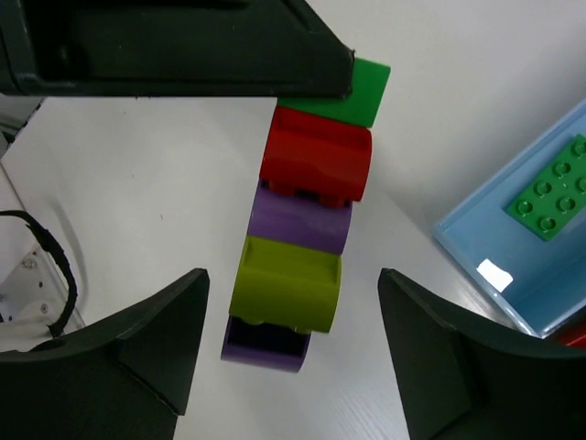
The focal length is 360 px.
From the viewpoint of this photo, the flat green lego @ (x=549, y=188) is 23 cm away.
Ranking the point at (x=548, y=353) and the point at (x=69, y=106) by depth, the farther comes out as the point at (x=69, y=106).
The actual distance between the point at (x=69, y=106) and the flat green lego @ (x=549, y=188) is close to 47 cm.
